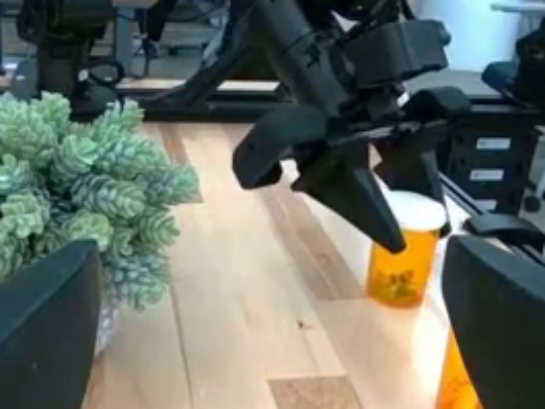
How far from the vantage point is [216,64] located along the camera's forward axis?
2.577ft

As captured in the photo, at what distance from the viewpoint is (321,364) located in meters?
0.397

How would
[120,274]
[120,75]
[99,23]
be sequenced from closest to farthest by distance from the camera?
1. [120,274]
2. [99,23]
3. [120,75]

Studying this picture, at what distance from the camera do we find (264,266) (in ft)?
1.614

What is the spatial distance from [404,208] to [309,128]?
3.52 inches

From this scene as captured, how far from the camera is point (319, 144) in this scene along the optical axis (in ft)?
1.410

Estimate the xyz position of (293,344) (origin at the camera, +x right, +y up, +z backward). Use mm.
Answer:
(11, -83, -410)

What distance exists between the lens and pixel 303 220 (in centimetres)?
56.8

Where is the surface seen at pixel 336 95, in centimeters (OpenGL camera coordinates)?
(4.1, 7.3, -44.3)

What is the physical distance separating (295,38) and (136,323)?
21.9cm

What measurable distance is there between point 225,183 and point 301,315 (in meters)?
0.219

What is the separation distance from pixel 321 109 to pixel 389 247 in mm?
97

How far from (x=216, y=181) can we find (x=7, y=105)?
311 mm

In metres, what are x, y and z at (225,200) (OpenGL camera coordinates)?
(-0.043, 0.004, -0.593)

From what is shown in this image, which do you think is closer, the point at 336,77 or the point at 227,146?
the point at 336,77

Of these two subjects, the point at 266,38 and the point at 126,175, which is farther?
the point at 266,38

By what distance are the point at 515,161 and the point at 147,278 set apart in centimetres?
75.7

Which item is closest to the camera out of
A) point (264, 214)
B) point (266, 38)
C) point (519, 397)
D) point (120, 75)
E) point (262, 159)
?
point (519, 397)

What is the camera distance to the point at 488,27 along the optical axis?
11.914 ft

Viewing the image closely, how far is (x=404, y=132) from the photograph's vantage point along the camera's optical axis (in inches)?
18.77

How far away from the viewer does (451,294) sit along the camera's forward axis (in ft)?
0.350

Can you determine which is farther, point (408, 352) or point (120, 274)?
point (408, 352)

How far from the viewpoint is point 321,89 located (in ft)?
1.459
